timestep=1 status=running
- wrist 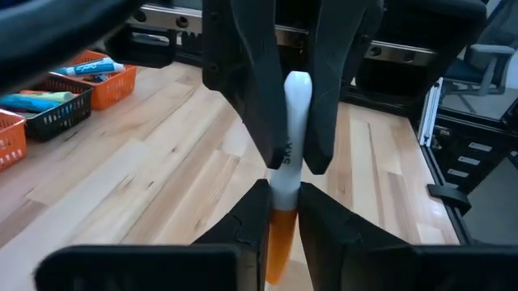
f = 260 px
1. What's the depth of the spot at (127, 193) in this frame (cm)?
33.0
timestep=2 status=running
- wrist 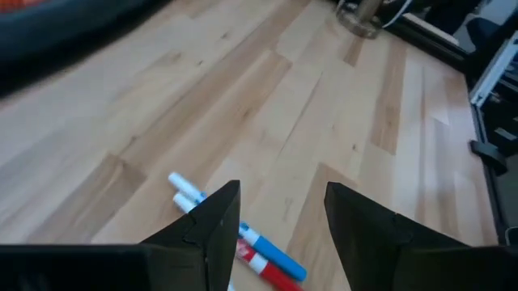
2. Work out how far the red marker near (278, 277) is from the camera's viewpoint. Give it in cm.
19.8
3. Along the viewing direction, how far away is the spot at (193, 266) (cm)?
5.2
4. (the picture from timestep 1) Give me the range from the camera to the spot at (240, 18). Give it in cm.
9.8
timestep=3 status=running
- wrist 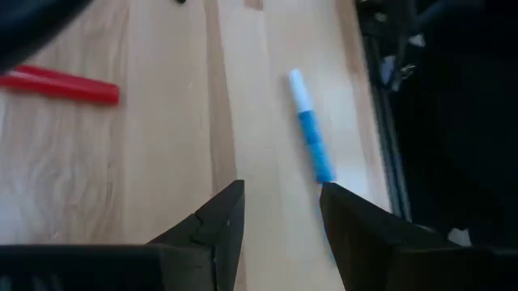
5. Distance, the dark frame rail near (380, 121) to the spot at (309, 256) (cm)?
12.7
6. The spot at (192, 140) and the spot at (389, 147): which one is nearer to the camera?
spot at (192, 140)
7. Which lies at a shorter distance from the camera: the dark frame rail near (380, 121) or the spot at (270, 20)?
spot at (270, 20)
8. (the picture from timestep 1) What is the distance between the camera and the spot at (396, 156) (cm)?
48.1
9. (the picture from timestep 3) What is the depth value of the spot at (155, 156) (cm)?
13.4
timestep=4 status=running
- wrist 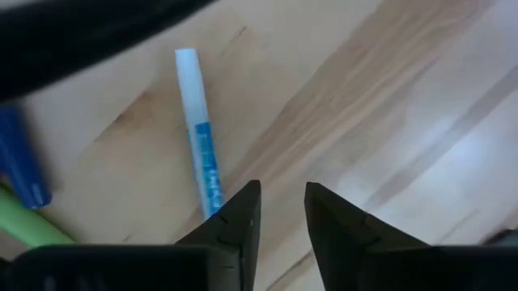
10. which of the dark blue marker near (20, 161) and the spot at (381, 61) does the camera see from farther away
spot at (381, 61)
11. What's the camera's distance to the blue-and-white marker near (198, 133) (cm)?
12.0
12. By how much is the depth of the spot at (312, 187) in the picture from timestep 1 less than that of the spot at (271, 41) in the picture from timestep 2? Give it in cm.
29.9
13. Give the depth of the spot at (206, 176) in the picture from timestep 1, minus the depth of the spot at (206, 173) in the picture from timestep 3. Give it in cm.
22.9
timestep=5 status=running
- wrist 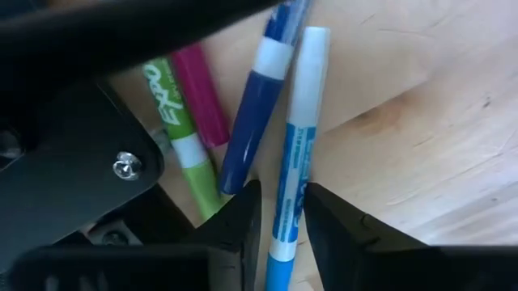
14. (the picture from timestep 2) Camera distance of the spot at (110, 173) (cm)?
21.1
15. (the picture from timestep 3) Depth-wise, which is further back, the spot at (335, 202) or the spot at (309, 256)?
spot at (309, 256)
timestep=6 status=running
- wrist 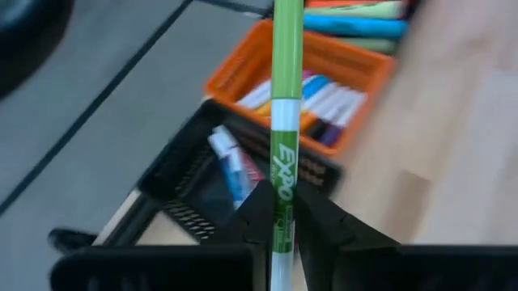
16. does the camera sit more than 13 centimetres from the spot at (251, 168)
Yes
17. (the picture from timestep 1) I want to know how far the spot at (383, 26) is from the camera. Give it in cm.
13.7
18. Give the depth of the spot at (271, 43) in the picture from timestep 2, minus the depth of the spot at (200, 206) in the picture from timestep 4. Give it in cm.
25.8
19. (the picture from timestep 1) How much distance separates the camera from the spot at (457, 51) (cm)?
13.2
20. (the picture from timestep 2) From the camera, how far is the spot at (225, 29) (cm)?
38.1
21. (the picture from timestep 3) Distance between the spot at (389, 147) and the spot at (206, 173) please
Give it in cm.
15.5
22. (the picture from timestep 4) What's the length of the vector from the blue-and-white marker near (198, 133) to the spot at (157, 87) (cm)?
2.6
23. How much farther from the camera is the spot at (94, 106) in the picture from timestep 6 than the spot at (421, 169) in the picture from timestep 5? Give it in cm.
150.2
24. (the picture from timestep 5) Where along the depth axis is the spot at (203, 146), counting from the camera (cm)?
9.8
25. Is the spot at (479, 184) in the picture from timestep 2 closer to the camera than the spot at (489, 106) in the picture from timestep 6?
No
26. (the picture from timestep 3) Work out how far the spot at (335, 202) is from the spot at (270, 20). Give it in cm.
15.1
